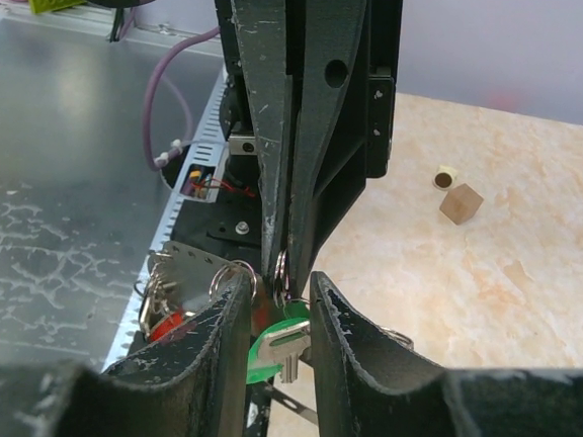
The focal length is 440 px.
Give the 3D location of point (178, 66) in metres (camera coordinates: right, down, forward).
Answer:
(-0.164, -0.222, 0.638)

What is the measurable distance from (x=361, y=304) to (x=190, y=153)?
0.870ft

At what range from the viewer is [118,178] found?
0.47 metres

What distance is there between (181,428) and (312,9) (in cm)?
13.7

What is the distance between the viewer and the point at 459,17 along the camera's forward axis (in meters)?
0.64

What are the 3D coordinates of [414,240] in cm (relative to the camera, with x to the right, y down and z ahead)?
(13.4, 2.4, 47.5)

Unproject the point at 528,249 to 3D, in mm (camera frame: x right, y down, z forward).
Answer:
(267, 35, 489)

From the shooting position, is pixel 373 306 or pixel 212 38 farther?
pixel 212 38

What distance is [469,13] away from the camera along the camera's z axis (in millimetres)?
638

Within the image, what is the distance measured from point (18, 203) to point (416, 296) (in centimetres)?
40.1

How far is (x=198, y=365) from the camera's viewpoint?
0.243ft

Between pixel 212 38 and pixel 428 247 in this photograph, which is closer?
pixel 428 247

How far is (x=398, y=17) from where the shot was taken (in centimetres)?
17.5

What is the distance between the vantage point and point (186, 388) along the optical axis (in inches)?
2.33

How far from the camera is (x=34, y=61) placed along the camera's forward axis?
595 mm

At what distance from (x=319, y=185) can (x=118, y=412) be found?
0.437 ft

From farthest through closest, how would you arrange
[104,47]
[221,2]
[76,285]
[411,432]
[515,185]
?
1. [104,47]
2. [515,185]
3. [76,285]
4. [221,2]
5. [411,432]

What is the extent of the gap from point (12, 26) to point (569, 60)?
0.85 metres

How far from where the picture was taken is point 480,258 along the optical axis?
47.0 centimetres

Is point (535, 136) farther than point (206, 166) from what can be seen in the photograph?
Yes

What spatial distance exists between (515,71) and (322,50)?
66.9cm

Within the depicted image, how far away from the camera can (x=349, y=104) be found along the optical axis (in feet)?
0.58

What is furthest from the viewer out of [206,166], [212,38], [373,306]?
[212,38]
